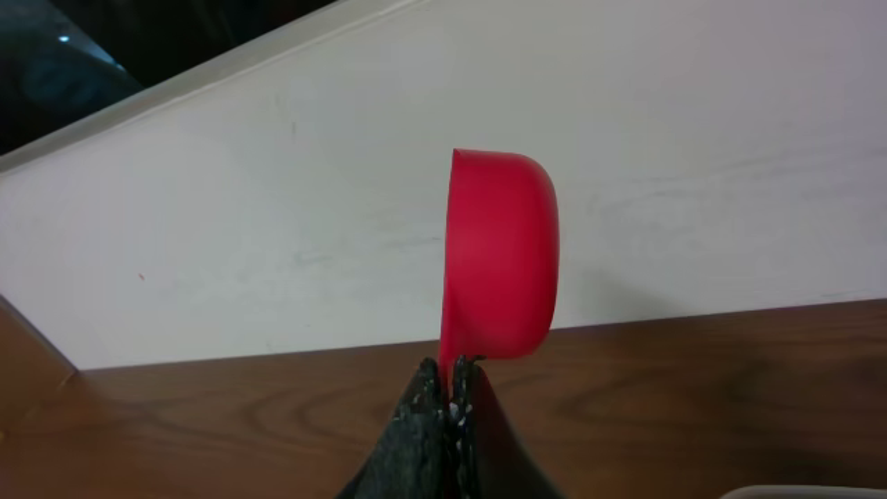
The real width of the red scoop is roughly 25 millimetres.
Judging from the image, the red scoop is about 47 millimetres long.
